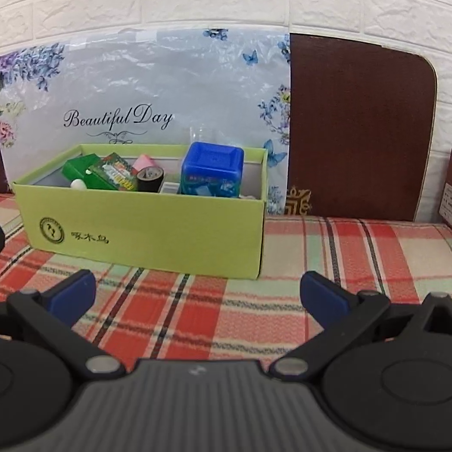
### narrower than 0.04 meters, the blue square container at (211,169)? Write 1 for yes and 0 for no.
0

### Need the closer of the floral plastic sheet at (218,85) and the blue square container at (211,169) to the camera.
The blue square container is closest.

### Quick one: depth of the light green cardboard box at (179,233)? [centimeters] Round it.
Somewhere near 30 centimeters.

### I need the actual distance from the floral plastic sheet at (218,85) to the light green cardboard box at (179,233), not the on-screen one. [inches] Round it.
Roughly 8 inches.

